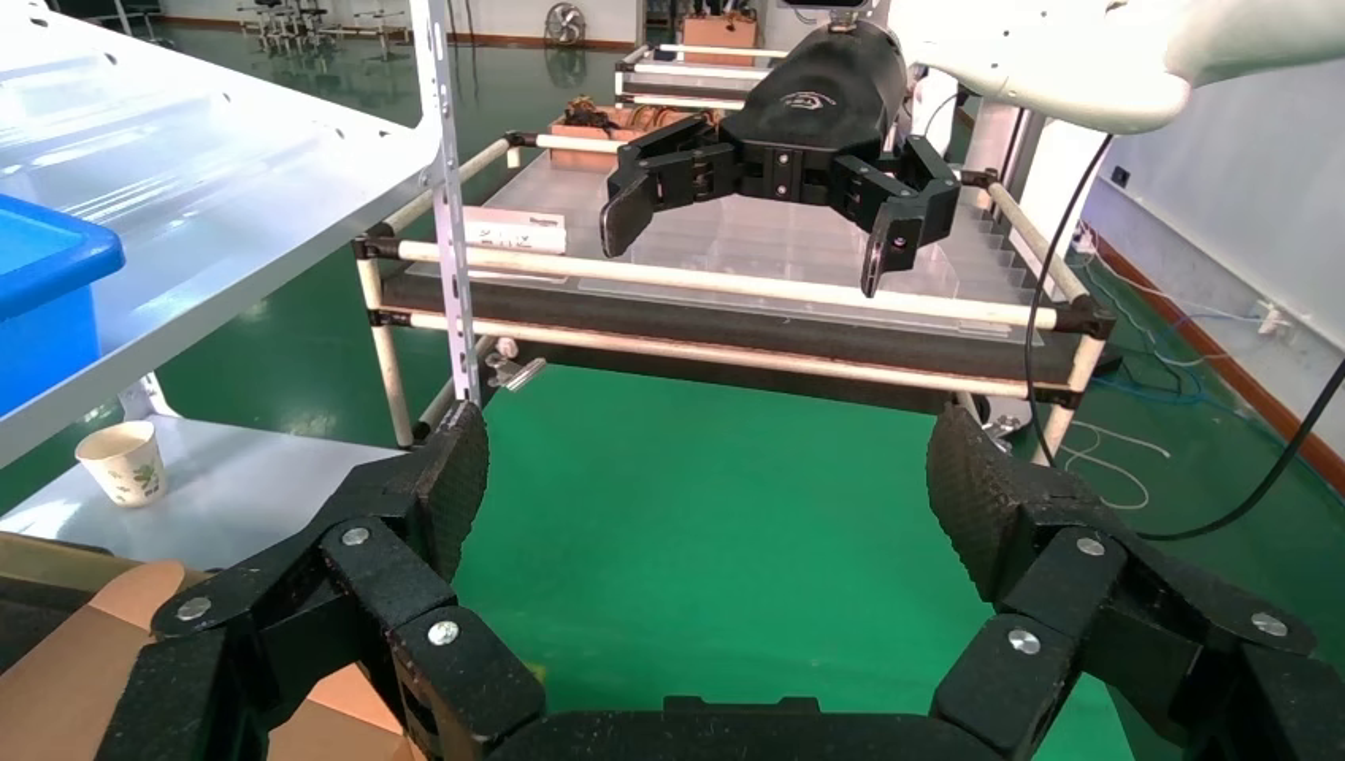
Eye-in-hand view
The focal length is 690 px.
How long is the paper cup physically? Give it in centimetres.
The estimate for the length of the paper cup is 9.3 centimetres.
